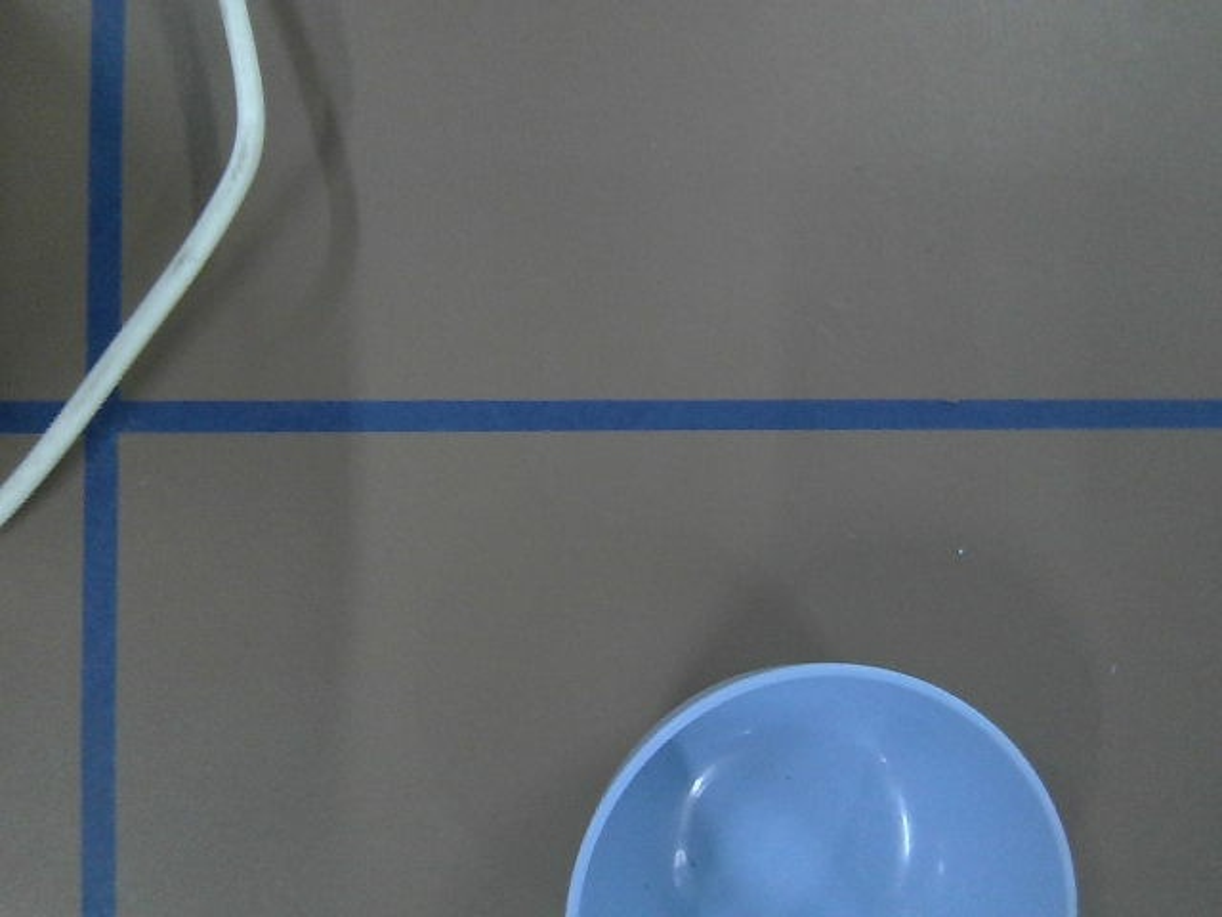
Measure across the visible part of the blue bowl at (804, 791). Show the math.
Physical size ≈ 12.3 cm
Opposite edges: (608, 790), (1045, 790)
Size in the image = 1045 − 608 = 437 px
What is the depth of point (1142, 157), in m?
0.30
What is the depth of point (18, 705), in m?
0.27
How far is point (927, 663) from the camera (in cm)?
29.5
